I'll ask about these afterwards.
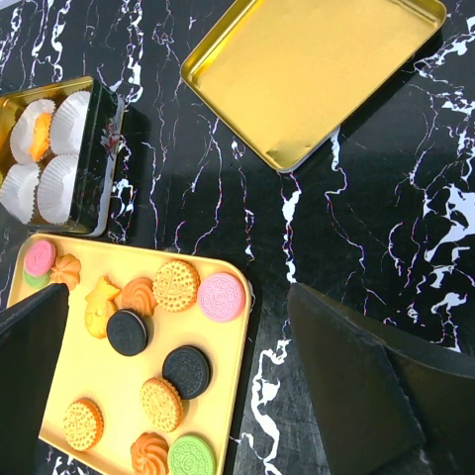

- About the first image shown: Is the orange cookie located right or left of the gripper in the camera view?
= left
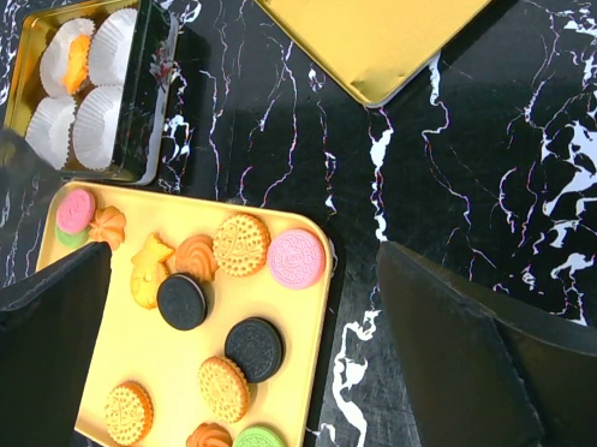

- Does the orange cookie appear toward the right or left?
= left
